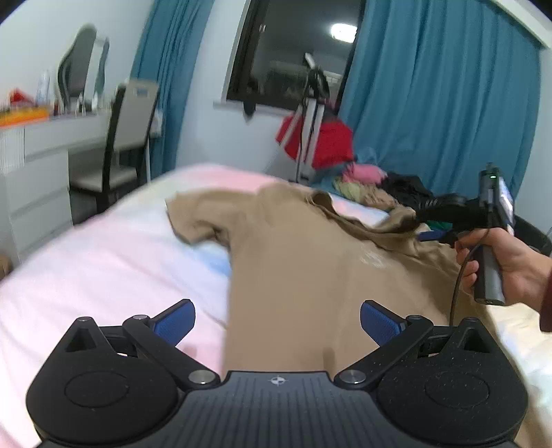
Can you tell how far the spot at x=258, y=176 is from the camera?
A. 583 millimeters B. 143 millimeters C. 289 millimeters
A. 583 millimeters

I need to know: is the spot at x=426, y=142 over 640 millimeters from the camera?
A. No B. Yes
B. Yes

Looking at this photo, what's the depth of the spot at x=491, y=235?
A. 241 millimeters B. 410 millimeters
A. 241 millimeters

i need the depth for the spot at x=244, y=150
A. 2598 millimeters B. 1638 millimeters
B. 1638 millimeters

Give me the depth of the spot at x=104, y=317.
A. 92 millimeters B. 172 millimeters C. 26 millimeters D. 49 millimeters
B. 172 millimeters

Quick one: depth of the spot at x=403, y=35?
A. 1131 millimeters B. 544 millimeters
A. 1131 millimeters

